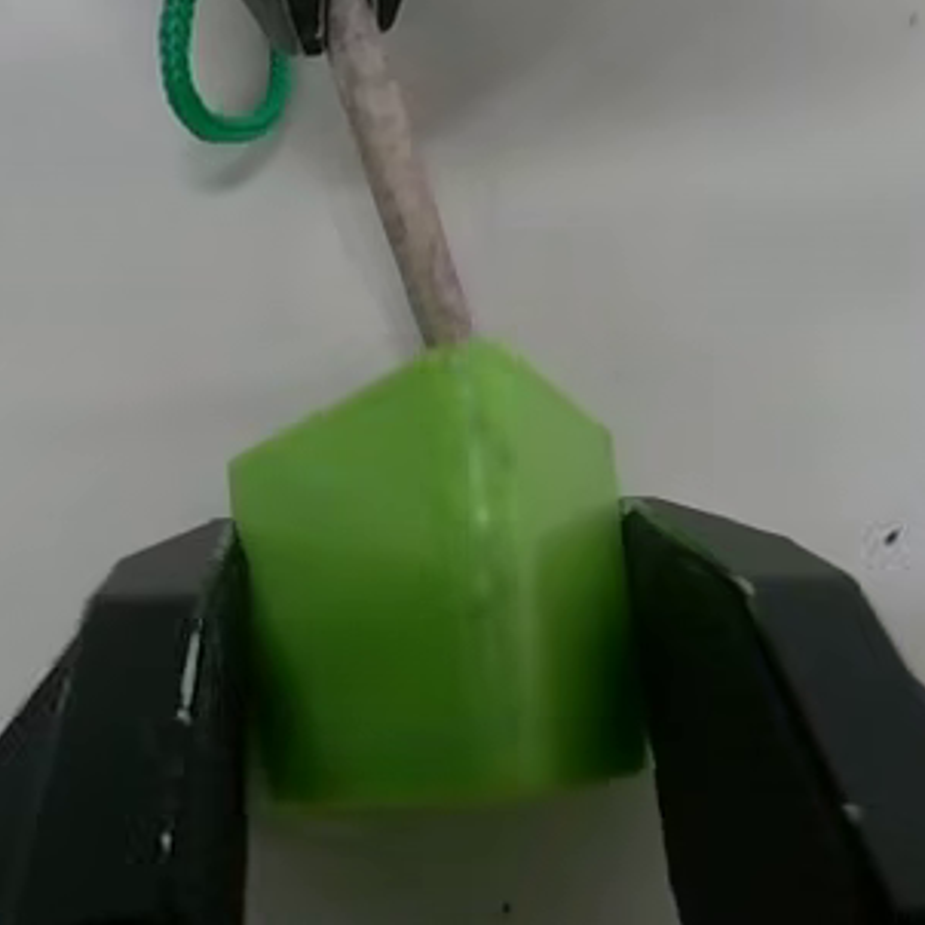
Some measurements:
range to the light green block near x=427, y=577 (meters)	0.08
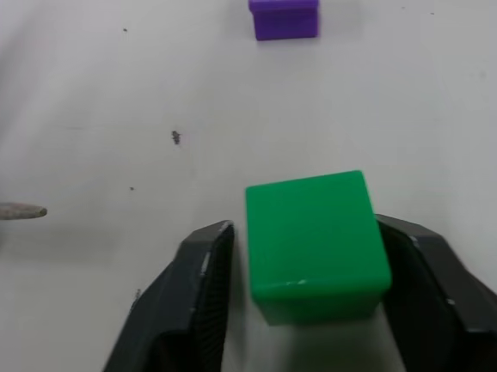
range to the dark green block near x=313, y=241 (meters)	0.07
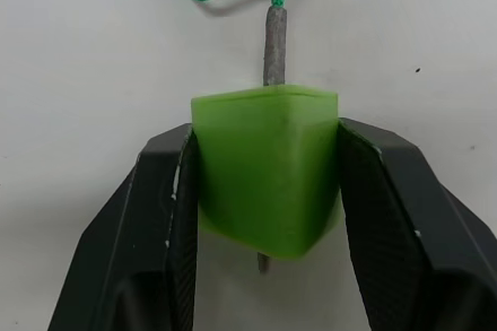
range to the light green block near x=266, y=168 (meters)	0.08
